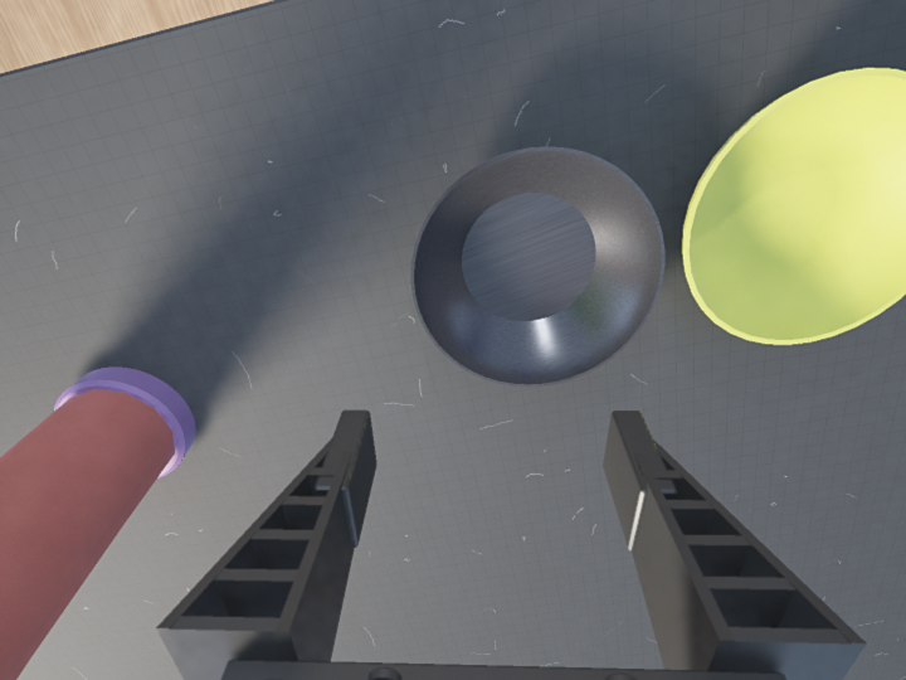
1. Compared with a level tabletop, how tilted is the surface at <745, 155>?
approx. 31 deg
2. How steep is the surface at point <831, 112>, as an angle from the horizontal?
approx. 39 deg
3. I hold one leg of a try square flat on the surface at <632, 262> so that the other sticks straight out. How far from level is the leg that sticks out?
approx. 40 deg
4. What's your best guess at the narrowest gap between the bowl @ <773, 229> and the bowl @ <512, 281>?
approx. 1.1 centimeters
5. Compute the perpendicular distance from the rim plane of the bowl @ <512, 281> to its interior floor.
approx. 3.4 centimeters
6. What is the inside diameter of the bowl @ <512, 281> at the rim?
approx. 13.8 centimeters
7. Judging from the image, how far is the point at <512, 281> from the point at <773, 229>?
approx. 16.0 centimeters
